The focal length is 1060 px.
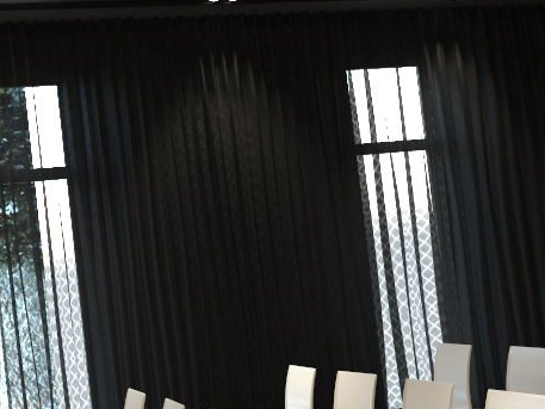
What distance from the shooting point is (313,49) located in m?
8.81

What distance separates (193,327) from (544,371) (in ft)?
11.0

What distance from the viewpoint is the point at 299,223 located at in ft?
28.4

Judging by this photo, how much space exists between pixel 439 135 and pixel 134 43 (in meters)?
2.75

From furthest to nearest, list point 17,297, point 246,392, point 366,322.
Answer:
1. point 366,322
2. point 246,392
3. point 17,297

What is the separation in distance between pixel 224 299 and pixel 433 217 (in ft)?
6.52

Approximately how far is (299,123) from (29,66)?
2.25 meters

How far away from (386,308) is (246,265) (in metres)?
1.29

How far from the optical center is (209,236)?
27.1 ft

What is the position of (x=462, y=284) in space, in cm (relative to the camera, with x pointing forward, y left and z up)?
(919, -161, -69)

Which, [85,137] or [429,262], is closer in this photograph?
[85,137]

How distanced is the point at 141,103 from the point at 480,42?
316 centimetres

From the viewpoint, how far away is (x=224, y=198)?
8374 millimetres

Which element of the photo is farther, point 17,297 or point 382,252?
point 382,252

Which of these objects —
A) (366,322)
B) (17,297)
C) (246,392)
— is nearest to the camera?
(17,297)

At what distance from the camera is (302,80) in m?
8.84

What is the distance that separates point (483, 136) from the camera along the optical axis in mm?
9308

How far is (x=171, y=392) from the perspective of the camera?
802cm

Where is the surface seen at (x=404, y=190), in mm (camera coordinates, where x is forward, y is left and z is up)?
(9040, -1109, 118)

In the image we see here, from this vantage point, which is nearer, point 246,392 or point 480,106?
point 246,392

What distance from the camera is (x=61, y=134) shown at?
793cm

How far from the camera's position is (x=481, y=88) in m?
9.49

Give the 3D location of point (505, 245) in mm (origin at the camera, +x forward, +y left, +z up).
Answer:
(9321, -1999, -353)
